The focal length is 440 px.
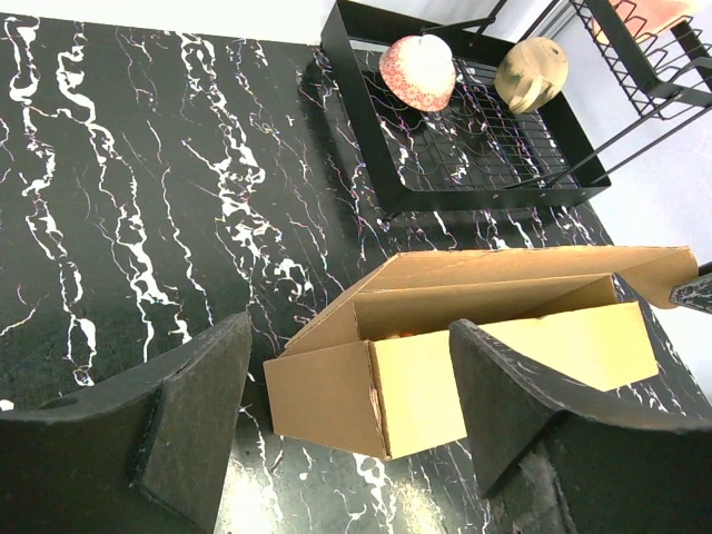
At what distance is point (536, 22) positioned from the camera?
2.193ft

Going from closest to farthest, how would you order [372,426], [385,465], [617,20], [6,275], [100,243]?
[372,426] → [6,275] → [100,243] → [385,465] → [617,20]

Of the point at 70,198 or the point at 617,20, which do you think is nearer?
the point at 70,198

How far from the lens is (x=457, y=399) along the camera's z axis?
240 millimetres

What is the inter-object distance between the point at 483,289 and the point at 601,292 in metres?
0.135

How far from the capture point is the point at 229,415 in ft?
0.406

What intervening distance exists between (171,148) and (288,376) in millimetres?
272

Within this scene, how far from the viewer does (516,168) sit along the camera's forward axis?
69.1 centimetres

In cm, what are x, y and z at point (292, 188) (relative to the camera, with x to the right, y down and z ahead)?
(-7.3, -9.2, 48.4)

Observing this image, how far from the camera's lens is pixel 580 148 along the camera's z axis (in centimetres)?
69.7

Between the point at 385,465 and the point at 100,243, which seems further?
the point at 385,465

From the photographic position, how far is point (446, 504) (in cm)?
41.1

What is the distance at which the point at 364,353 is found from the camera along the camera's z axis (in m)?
0.225

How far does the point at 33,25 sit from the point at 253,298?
0.353 m

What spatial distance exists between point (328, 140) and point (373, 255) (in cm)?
16.0

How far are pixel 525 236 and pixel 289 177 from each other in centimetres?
35.5

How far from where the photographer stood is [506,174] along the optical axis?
26.51 inches

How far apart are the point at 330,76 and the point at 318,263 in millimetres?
289

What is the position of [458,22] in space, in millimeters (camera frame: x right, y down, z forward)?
(164, -402, 696)

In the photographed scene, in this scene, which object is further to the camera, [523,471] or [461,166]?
[461,166]

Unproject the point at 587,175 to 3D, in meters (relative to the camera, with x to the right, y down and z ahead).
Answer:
(0.373, -0.155, 0.697)

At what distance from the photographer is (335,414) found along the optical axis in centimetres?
25.9

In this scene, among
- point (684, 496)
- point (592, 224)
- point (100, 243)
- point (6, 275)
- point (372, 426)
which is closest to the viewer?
point (684, 496)
